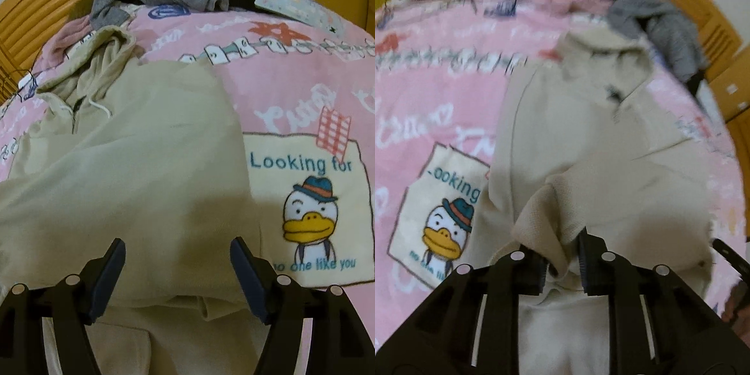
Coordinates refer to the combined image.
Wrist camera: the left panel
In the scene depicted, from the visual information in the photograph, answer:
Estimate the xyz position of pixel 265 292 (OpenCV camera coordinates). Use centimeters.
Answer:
(3.3, 4.3, 6.8)

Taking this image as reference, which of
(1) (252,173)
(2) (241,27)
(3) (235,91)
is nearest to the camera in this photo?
(1) (252,173)

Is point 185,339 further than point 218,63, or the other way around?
point 218,63

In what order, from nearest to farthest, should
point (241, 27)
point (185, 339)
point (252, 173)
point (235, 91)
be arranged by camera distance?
point (185, 339) → point (252, 173) → point (235, 91) → point (241, 27)

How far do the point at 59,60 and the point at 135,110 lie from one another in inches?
19.22

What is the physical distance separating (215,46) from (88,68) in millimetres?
304

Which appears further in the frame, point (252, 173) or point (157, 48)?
point (157, 48)

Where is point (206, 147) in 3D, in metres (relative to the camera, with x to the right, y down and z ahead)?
(0.020, -0.042, 0.200)

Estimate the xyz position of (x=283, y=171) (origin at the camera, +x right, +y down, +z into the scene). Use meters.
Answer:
(0.102, -0.017, 0.191)

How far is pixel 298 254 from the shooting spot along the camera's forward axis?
156 millimetres

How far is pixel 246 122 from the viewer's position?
0.224 metres

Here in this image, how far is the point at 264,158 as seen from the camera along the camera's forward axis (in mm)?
201

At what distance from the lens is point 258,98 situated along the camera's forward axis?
236 mm

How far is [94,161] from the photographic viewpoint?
21.2 centimetres

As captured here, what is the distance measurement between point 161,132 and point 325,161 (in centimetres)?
19.5

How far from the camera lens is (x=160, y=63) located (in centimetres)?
29.7

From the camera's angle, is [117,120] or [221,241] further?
[117,120]

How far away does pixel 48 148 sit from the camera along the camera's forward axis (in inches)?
11.82

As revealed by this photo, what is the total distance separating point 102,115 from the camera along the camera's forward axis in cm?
28.8

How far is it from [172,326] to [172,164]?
16.3 centimetres

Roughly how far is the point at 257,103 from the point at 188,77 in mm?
106

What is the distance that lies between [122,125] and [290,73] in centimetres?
27.5

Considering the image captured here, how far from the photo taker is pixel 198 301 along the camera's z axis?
0.490 ft
